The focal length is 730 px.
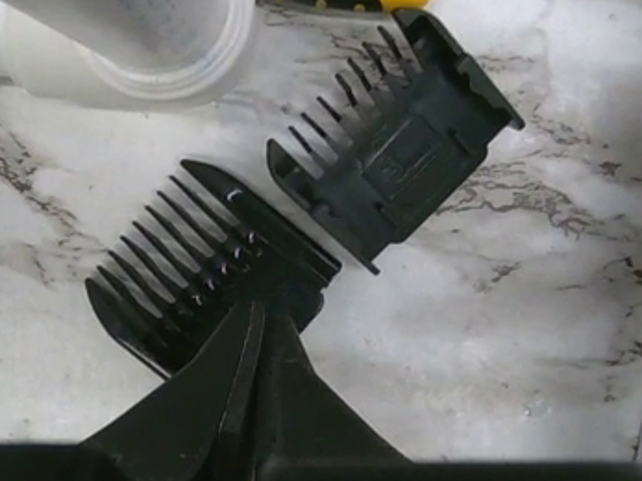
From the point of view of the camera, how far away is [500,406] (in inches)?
7.42

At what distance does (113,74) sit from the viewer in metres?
0.126

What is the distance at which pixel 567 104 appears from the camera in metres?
0.179

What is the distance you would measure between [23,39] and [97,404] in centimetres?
9.1

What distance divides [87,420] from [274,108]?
93 mm

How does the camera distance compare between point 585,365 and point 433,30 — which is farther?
point 585,365

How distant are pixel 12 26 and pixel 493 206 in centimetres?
11.7

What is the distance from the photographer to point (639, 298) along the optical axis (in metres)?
0.186

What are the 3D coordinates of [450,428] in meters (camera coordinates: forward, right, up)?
(0.189, 0.033, -0.049)

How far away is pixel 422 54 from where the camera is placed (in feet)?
0.537

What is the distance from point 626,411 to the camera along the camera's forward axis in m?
0.190

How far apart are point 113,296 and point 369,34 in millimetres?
89

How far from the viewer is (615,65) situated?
7.00 inches

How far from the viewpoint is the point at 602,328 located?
0.187m

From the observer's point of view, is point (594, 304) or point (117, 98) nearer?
point (117, 98)

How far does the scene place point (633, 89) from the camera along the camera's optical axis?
0.179 meters

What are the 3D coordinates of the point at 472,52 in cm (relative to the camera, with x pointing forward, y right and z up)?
(17.6, 3.6, 4.5)

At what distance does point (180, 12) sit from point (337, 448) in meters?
0.059

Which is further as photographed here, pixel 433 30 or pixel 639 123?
pixel 639 123

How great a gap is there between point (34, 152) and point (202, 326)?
60mm

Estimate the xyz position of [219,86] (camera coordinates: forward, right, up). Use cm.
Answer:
(13.2, -1.9, 2.8)
